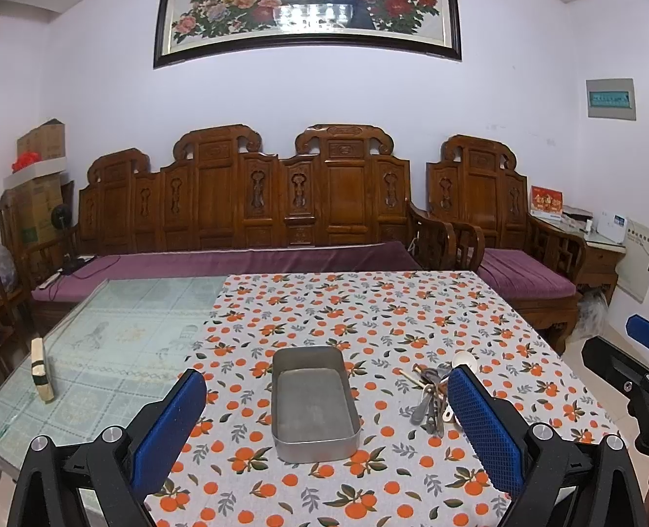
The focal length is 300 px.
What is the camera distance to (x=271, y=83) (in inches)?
55.86

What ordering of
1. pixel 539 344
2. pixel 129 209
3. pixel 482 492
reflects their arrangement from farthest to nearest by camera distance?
1. pixel 129 209
2. pixel 539 344
3. pixel 482 492

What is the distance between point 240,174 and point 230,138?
8.45 inches

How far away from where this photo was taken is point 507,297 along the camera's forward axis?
1.058 metres

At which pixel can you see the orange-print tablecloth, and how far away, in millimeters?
(377, 325), 685 millimeters

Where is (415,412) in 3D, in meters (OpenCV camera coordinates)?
(0.149, 0.241, 0.431)

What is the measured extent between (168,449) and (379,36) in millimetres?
1858

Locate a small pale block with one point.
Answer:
(41, 368)

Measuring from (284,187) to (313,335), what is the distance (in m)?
1.077

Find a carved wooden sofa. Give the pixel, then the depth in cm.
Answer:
(250,227), 156.1 cm

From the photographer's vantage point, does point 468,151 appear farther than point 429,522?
Yes

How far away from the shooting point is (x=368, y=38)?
1.320m

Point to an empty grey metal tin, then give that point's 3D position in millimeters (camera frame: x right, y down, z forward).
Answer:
(314, 405), at (-16, 233, 455)

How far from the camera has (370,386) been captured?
500 mm

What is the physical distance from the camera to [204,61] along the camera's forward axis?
1.344 metres

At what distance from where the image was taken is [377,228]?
157.3cm

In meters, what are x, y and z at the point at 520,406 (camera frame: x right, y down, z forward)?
(0.355, 0.252, 0.413)

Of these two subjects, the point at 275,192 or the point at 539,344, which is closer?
the point at 539,344

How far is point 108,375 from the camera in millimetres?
488

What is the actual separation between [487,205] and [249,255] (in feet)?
4.487

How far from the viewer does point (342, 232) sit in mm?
1573
